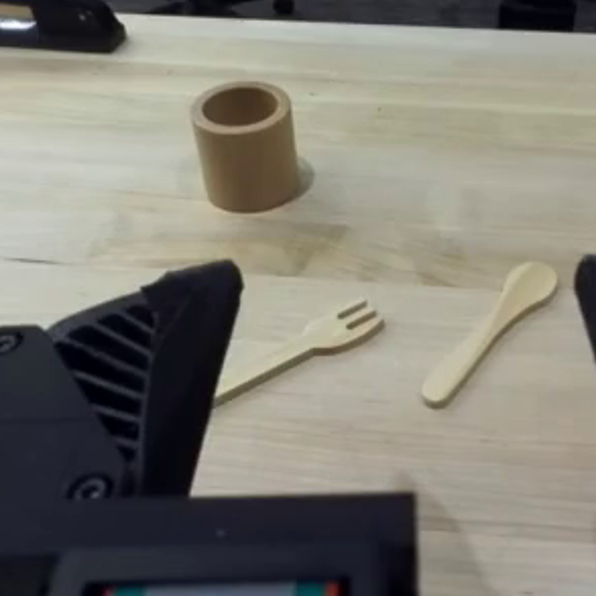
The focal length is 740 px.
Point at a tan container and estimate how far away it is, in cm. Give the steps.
Pixel: (243, 127)
Edge pixels: (236, 84), (257, 211)
Size in the image = sqrt((257 - 236)^2 + (211 - 84)^2) = 129 px
True size ≈ 7.8 cm
Distance from the camera = focal length * true size / size in the image = 740 * 7.8 / 129 = 44.7 cm
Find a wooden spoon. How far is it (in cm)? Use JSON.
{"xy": [531, 279], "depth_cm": 40.5}
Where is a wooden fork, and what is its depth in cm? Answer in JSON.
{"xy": [346, 328], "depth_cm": 37.6}
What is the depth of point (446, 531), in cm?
29.7
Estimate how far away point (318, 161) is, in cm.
49.0
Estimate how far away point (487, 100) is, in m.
0.550
